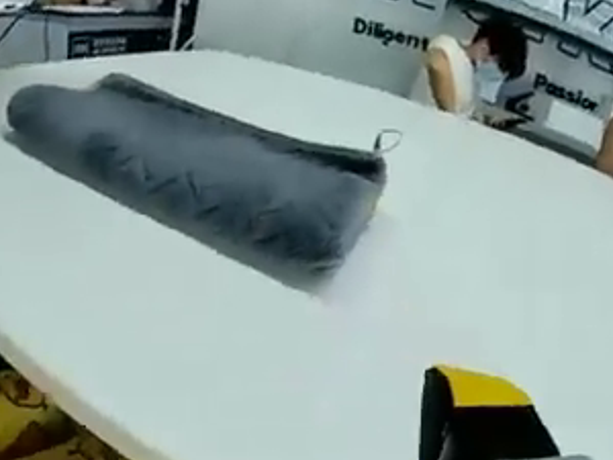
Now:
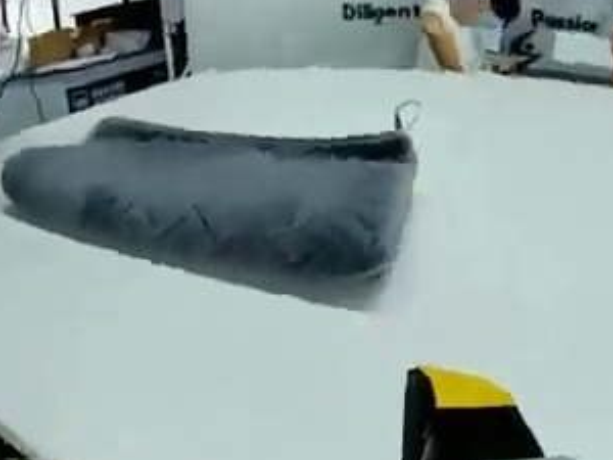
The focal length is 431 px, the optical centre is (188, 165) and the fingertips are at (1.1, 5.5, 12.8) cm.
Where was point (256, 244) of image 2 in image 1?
[236, 218]
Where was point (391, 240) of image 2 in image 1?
[347, 242]
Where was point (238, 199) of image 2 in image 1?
[226, 175]
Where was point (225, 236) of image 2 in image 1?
[210, 204]
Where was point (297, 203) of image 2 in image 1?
[275, 191]
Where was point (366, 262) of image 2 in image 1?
[321, 255]
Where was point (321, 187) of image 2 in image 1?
[299, 183]
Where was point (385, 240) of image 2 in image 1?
[341, 241]
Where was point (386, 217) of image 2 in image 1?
[347, 223]
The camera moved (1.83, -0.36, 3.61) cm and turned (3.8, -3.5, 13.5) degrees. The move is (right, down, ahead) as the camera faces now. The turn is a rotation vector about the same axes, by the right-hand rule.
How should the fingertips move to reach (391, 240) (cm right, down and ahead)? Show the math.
Match in image 1: (347, 242)
Lens distortion: too large to triangulate
Depth: about 23.4 cm
Right of the camera: about 12.1 cm
Down from the camera: about 4.4 cm
Offset = (right, down, depth) - fingertips = (12.1, 4.4, 23.4) - (1.1, 5.5, 12.8) = (11.0, -1.1, 10.6) cm
Would closing now pinch that exact spot? no
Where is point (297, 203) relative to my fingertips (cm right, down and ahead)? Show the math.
Match in image 1: (275, 191)
Lens distortion: too large to triangulate
Depth: about 27.6 cm
Right of the camera: about 7.2 cm
Down from the camera: about 2.5 cm
Offset = (right, down, depth) - fingertips = (7.2, 2.5, 27.6) - (1.1, 5.5, 12.8) = (6.1, -3.0, 14.8) cm
Would closing now pinch that exact spot? no
